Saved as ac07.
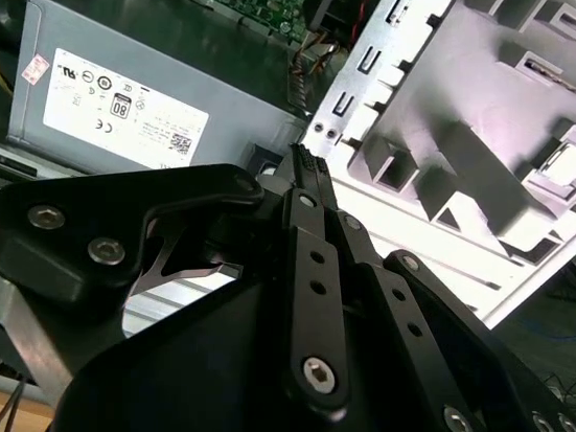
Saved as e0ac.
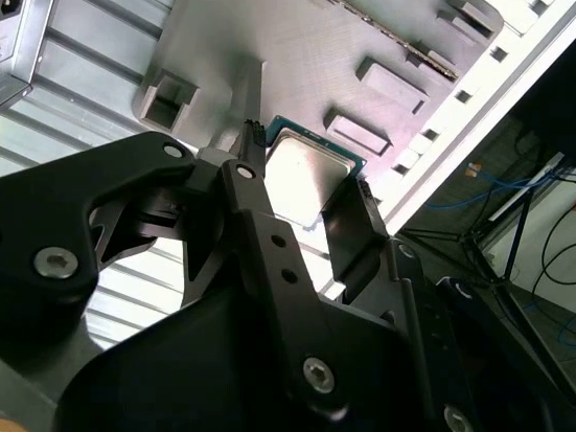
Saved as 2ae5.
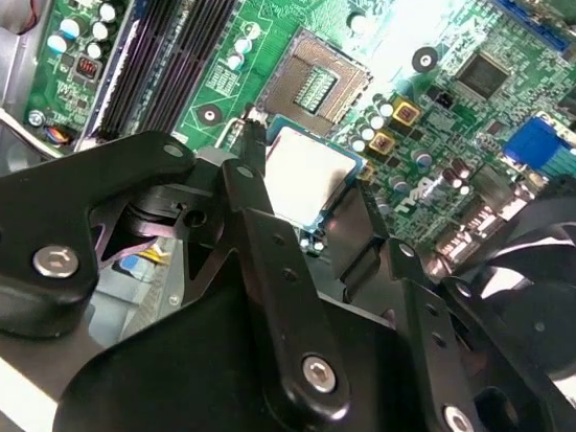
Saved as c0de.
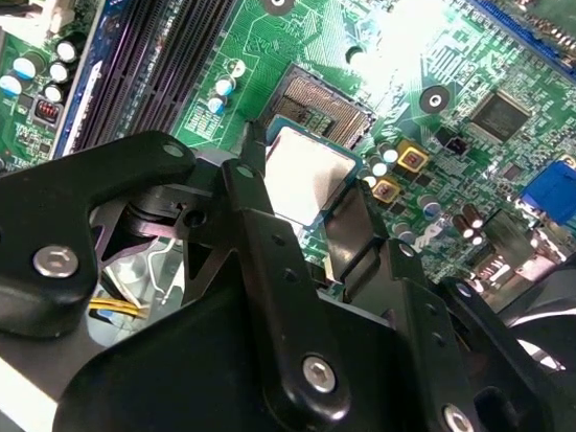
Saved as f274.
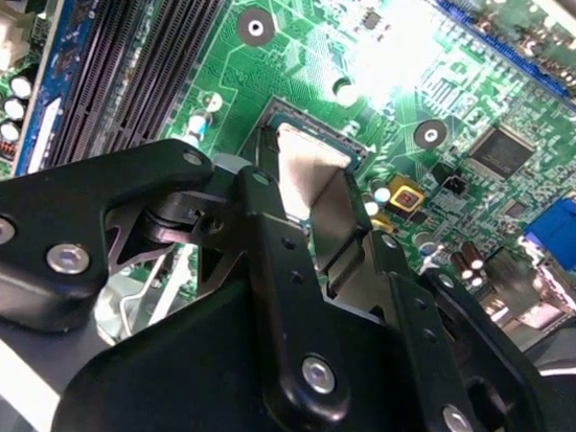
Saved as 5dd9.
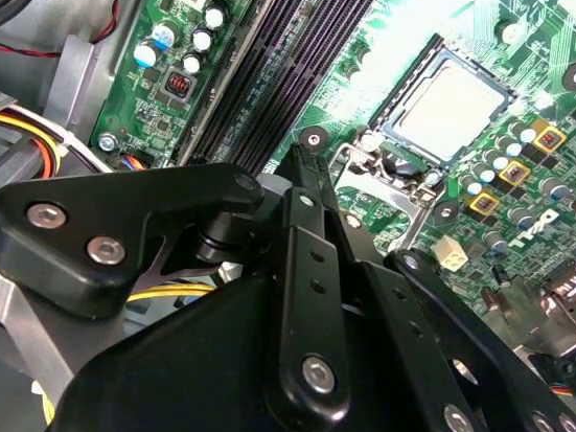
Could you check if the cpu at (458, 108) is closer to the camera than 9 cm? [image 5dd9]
No

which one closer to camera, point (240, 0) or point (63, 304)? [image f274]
point (63, 304)

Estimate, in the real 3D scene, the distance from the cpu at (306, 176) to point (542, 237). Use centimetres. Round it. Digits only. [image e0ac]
148

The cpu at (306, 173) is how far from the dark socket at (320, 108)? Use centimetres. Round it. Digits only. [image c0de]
3

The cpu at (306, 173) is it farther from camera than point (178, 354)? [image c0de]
Yes

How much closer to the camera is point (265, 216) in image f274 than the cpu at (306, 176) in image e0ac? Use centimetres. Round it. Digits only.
5

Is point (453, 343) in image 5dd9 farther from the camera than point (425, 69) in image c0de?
No

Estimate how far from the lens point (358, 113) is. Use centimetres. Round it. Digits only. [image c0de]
17

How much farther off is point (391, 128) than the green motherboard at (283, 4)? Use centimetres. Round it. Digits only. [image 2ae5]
4

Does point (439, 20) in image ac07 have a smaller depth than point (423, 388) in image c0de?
No

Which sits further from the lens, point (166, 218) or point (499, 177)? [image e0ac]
point (499, 177)

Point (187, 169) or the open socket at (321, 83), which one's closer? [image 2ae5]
point (187, 169)

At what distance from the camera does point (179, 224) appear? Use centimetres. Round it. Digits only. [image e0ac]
11

